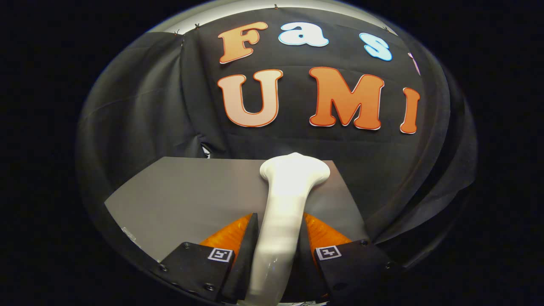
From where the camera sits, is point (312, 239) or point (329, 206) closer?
point (312, 239)

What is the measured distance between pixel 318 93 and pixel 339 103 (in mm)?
98

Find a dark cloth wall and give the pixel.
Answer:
[140, 110]

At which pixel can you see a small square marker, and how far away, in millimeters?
[220, 254], 60 millimeters

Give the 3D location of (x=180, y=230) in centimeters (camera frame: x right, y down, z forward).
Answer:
(-13.2, 11.5, 13.3)

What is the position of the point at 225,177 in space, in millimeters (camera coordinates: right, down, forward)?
(-103, 43, 271)

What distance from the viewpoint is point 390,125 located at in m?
0.437

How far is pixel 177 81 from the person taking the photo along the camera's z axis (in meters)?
0.593

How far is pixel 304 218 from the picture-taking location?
0.130 meters

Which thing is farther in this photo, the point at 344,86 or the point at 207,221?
the point at 344,86

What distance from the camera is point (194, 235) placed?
13.2cm

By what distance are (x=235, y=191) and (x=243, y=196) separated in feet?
0.064

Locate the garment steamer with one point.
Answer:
(283, 204)

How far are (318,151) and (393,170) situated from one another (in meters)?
0.427

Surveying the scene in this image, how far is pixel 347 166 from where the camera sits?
0.603 metres

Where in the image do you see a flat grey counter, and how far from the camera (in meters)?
(182, 195), 0.205 meters

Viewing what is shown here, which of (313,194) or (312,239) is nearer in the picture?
(312,239)

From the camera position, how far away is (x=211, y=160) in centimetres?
35.2

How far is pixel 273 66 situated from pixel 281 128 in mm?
355

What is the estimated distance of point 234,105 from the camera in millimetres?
683

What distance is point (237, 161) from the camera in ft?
1.115
